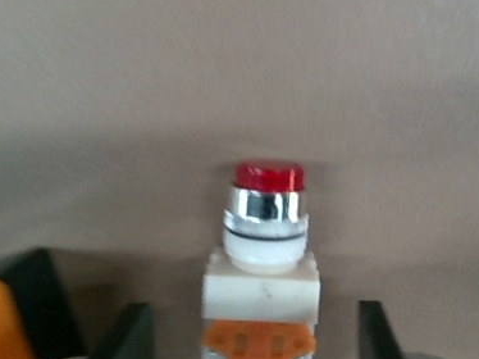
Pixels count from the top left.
Operator: How far do the fingertips need to slide left or right to match up with the red button? In m, please.
Robot: 0.003 m right, approximately.
Operator: camera to the red button distance pls
In m, please.
Robot: The camera is 0.161 m from the red button.
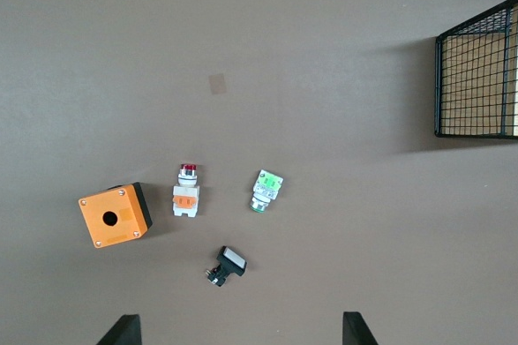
Operator: How far do the fingertips need to slide left or right to match up with the orange box seen at (116,216)? In m, please.
Robot: 0.211 m left, approximately.
Operator: camera to the orange box seen at (116,216) distance pls
In m, please.
Robot: The camera is 0.505 m from the orange box seen at (116,216).
